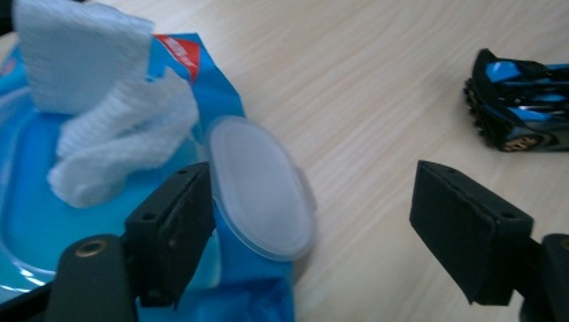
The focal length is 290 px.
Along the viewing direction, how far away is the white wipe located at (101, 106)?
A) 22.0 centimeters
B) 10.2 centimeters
B

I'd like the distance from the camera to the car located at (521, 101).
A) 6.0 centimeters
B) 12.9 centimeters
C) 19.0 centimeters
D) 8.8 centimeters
C

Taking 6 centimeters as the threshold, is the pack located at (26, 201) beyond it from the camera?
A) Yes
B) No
A

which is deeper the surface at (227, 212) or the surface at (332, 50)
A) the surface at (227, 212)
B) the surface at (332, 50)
B

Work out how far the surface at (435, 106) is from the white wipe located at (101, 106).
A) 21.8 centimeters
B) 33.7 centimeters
A

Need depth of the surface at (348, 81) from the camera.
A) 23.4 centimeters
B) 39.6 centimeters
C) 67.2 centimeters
A

